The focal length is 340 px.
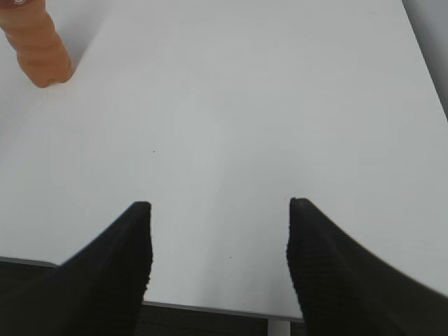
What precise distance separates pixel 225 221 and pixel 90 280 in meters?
0.287

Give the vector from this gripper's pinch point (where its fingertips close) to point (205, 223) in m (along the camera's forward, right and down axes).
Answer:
(0.233, -0.020, 0.044)

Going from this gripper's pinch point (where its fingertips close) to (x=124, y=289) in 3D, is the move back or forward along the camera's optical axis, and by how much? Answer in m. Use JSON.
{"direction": "back", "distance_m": 0.033}

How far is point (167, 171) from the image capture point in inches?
15.30

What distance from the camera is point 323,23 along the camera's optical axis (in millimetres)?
572

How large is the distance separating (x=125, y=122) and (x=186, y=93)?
0.298 ft

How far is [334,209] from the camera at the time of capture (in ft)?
1.214

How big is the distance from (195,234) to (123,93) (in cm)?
22.4

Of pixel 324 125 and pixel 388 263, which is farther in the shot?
pixel 324 125

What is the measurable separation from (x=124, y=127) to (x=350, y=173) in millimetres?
275

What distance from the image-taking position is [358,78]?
49.6cm

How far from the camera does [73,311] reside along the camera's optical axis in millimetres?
62

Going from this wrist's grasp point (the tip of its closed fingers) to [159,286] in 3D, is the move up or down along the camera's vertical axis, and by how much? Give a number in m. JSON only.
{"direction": "down", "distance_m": 0.095}

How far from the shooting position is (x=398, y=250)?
0.347m

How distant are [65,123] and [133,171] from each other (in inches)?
4.51

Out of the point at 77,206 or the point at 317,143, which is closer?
the point at 77,206

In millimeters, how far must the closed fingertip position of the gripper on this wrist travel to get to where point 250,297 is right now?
220

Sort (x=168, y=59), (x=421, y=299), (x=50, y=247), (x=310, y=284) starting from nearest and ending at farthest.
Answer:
(x=421, y=299) < (x=310, y=284) < (x=50, y=247) < (x=168, y=59)

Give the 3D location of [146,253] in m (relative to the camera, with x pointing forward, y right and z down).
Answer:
(0.108, -0.025, 0.031)

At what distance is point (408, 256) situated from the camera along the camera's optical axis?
0.344 metres

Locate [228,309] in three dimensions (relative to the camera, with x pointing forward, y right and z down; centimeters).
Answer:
(30.8, 0.3, 13.8)

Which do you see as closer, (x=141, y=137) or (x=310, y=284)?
(x=310, y=284)

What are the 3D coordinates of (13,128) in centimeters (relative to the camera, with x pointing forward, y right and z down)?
(41.5, -25.4, -3.2)

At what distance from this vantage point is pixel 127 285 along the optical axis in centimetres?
9.1

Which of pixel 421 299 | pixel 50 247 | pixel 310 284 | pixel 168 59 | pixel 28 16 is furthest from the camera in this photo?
pixel 168 59

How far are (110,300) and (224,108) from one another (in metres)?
0.386

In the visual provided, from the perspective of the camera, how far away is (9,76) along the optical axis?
465 mm
